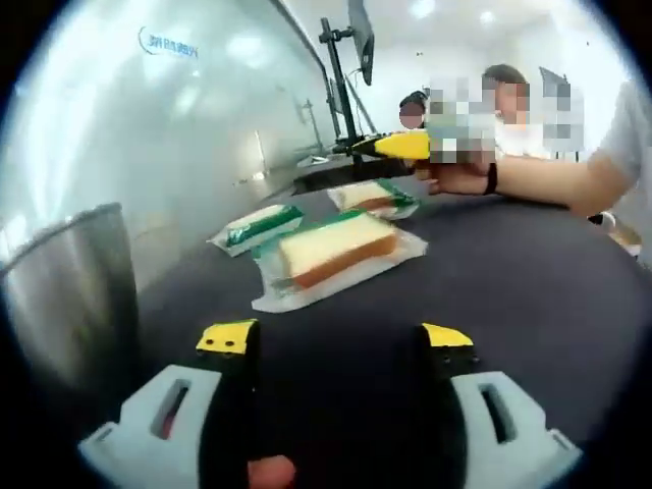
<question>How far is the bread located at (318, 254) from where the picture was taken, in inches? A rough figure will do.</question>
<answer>7in</answer>
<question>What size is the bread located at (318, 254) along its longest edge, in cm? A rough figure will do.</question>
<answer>10cm</answer>
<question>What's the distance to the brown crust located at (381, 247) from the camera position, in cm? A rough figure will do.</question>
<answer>18cm</answer>
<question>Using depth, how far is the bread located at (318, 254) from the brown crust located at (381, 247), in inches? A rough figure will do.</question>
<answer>2in</answer>
